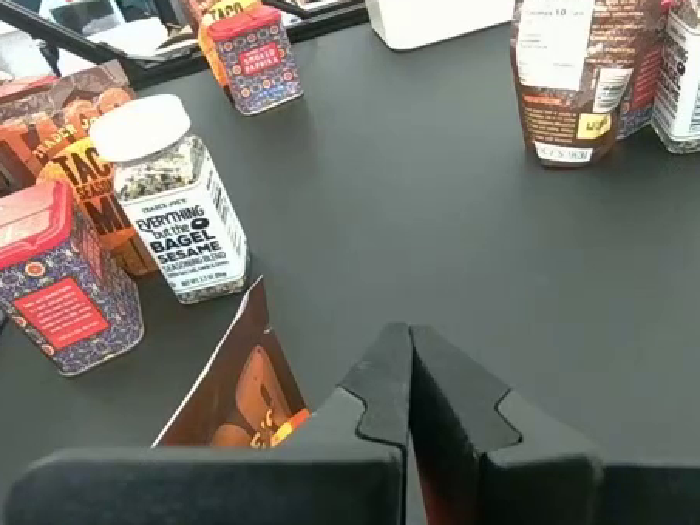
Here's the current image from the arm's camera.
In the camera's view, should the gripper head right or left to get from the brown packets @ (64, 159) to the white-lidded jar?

right

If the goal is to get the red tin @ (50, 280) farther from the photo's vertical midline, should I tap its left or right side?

right

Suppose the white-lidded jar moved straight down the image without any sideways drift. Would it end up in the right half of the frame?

no

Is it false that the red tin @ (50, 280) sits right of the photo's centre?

yes

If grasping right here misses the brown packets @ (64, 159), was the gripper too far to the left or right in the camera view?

right

